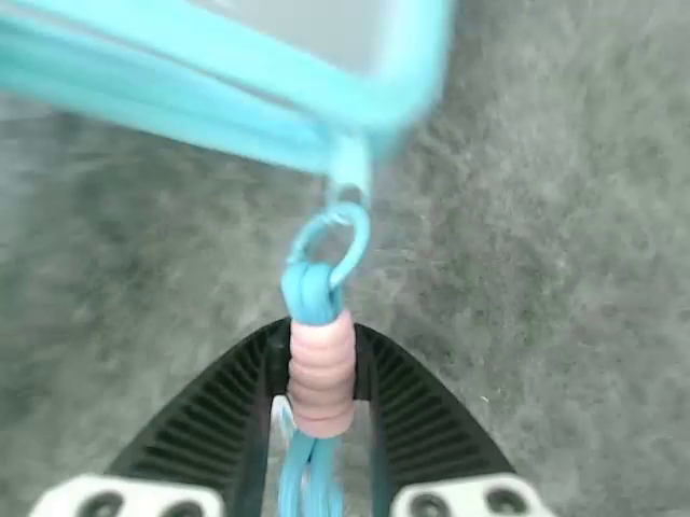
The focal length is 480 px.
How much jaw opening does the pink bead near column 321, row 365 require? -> 1.5 centimeters.
